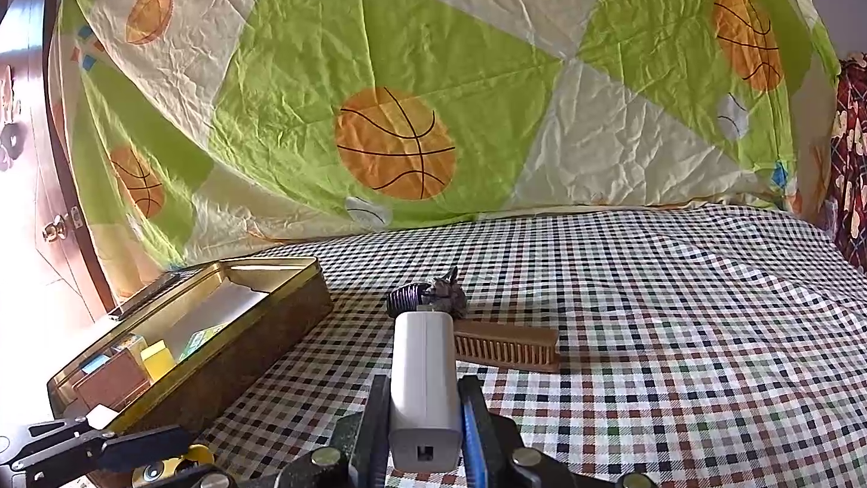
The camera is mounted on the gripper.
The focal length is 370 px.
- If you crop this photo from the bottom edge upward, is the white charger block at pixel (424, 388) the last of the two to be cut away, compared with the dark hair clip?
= no
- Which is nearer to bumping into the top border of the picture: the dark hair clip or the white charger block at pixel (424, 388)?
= the dark hair clip
